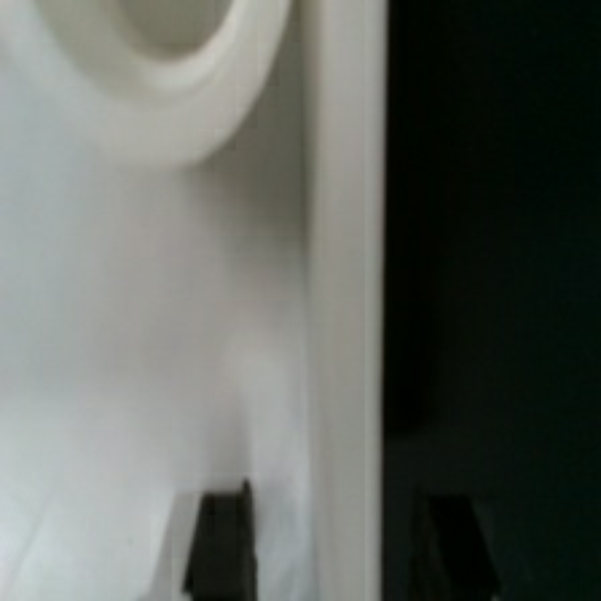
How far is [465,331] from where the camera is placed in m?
0.104

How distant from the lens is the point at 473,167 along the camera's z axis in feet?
0.316

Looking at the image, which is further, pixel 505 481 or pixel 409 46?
pixel 505 481

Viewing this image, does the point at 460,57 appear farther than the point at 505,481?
No

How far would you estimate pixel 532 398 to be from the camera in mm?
110

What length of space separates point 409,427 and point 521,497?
35mm

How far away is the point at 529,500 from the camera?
11.6 centimetres

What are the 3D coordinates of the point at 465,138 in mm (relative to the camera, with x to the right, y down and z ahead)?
(36, -20, 95)

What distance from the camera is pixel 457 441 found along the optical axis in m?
0.109

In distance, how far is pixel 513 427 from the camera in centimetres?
11.1

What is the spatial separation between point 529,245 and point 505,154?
0.015 m

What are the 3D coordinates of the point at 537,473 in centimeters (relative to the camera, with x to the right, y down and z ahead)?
(6.3, 2.7, 11.4)

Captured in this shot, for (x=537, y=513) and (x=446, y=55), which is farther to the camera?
(x=537, y=513)

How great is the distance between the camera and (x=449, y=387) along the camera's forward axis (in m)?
0.106

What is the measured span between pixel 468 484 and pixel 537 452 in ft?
0.063

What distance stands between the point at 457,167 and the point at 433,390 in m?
0.031

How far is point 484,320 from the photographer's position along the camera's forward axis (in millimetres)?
104

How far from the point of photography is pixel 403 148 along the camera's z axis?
94 mm

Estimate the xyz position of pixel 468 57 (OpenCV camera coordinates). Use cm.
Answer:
(3.5, -2.9, 9.2)

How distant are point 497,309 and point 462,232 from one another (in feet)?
0.050

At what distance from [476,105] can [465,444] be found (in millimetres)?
48
